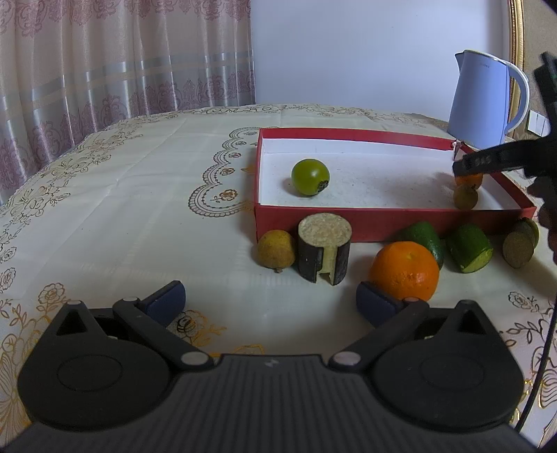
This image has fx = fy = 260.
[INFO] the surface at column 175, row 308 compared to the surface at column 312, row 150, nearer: The surface at column 175, row 308
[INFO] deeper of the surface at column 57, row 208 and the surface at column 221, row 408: The surface at column 57, row 208
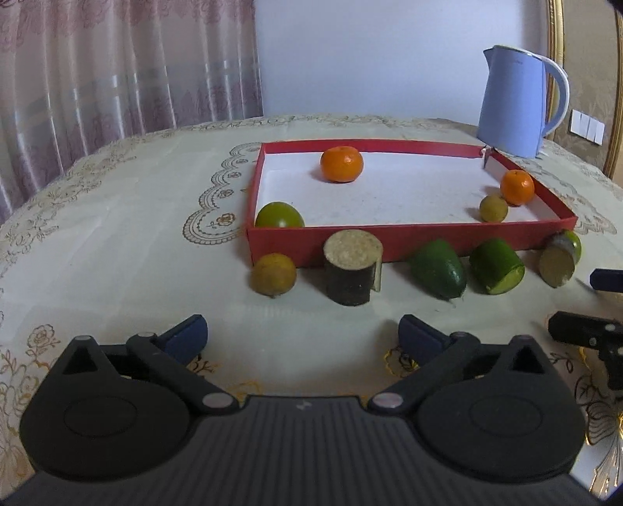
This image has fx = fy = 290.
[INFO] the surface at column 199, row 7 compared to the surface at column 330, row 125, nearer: The surface at column 330, row 125
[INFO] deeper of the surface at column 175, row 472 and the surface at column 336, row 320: The surface at column 336, row 320
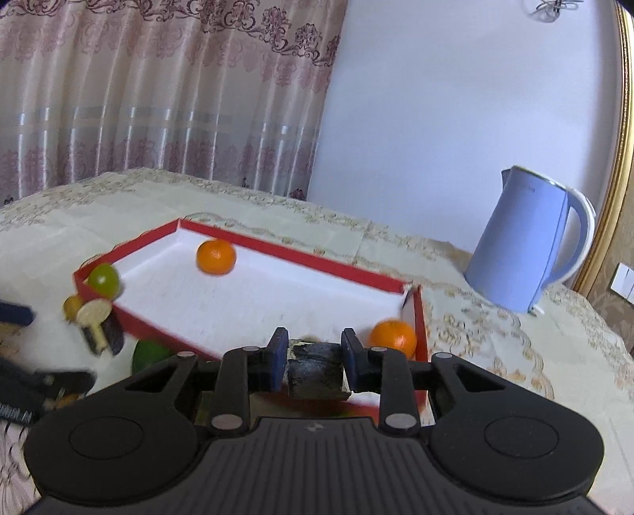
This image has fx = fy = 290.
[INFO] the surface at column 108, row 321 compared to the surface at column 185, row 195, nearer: The surface at column 108, row 321
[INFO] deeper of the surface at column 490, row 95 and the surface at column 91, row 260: The surface at column 490, row 95
